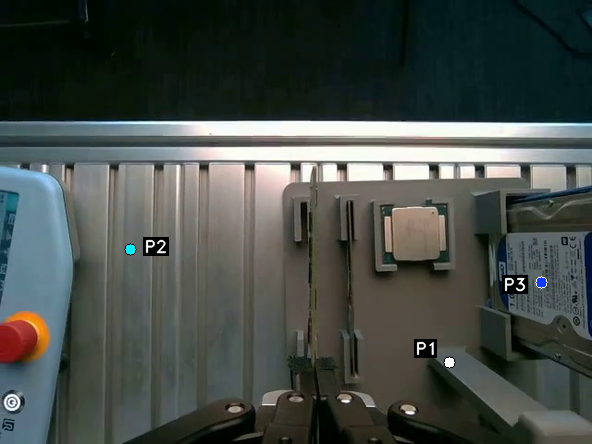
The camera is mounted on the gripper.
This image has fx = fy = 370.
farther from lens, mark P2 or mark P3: Mark P2
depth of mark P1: 28 centimetres
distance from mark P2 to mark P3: 31 centimetres
